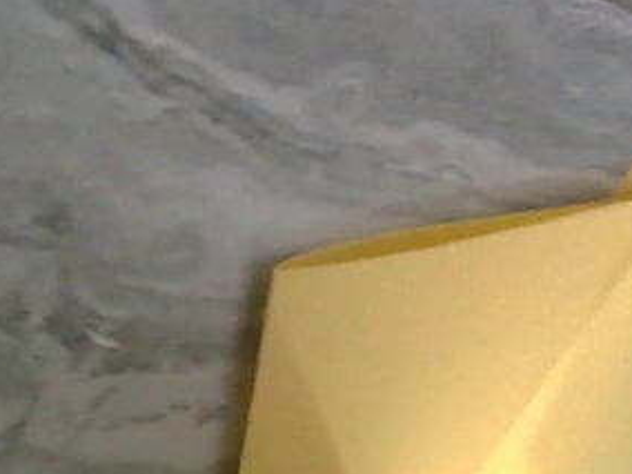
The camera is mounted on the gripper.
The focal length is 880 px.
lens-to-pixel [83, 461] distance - 6.0 centimeters
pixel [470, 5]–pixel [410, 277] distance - 2.3 centimeters
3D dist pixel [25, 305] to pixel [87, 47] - 1.5 centimeters
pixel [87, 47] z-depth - 4.8 centimeters
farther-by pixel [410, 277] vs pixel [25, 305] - 2.4 centimeters
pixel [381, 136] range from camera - 6.8 centimeters
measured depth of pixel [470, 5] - 7.0 centimeters
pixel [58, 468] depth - 5.9 centimeters
